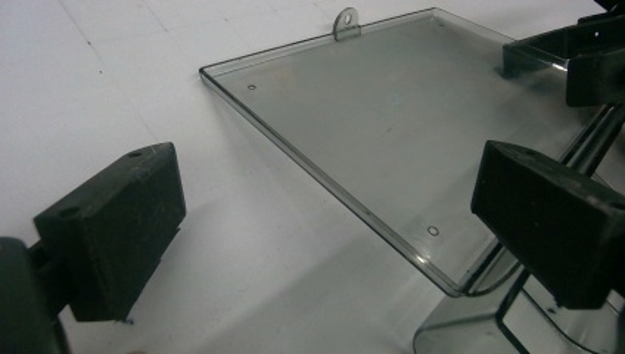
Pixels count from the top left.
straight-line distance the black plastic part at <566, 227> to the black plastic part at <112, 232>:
9 cm
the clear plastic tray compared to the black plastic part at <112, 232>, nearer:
the black plastic part
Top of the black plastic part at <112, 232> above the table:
4 cm
